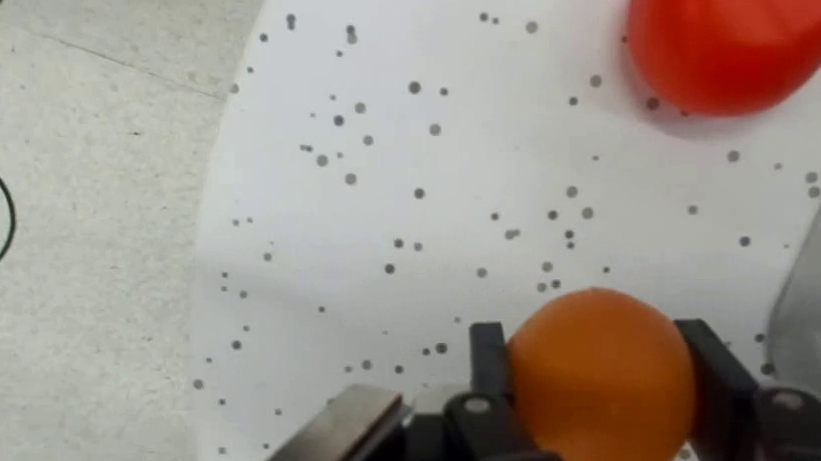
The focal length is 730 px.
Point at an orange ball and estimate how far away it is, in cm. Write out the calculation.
Position in the image: (599, 355)
Edge pixels: (535, 314), (676, 454)
Span in the image = sqrt((676 - 535)**2 + (454 - 314)**2) = 199 px
Physical span ~ 4.0 cm
Distance = focal length * physical span / span in the image = 730 * 4.0 / 199 = 14.7 cm
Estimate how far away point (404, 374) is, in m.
0.220
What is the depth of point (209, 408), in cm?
23.2
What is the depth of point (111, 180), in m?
0.826
